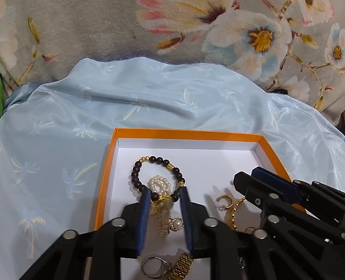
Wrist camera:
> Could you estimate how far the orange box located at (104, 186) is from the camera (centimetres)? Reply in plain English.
The camera is 13.1 centimeters from the orange box located at (104, 186).
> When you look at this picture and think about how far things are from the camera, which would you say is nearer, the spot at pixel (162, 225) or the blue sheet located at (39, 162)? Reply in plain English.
Should be the spot at pixel (162, 225).
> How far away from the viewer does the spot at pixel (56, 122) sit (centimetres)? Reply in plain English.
I'd say 21.3 centimeters.
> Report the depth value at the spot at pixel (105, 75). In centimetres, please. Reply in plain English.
Estimated at 25.7 centimeters.
